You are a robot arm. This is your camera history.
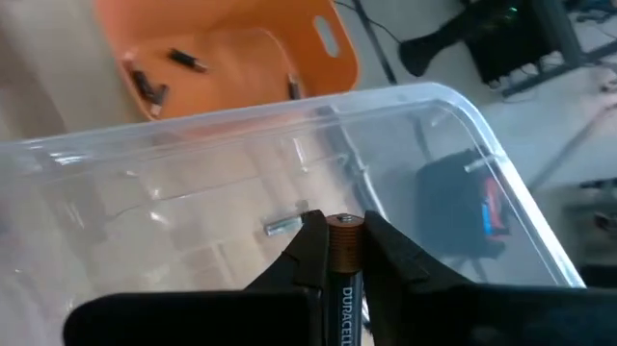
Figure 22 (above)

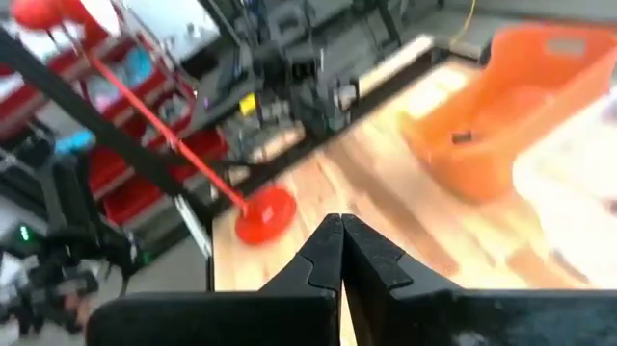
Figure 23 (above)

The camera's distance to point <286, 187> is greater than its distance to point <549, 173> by 30.6 centimeters.
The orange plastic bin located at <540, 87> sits 53.3 centimeters from the camera.
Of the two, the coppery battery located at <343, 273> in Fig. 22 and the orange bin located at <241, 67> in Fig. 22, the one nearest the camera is the coppery battery.
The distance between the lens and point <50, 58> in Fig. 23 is 186.3 centimeters.
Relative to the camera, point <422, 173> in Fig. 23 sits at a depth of 56.3 centimeters.
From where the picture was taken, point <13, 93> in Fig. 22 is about 33.3 centimeters away.
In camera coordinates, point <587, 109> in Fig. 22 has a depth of 346.1 centimeters.
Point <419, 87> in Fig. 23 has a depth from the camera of 74.6 centimeters.
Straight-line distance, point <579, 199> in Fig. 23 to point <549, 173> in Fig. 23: 5.6 centimeters.
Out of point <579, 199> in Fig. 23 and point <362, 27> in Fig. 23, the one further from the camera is point <362, 27> in Fig. 23.
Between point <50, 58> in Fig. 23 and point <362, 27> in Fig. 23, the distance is 295.5 centimeters.
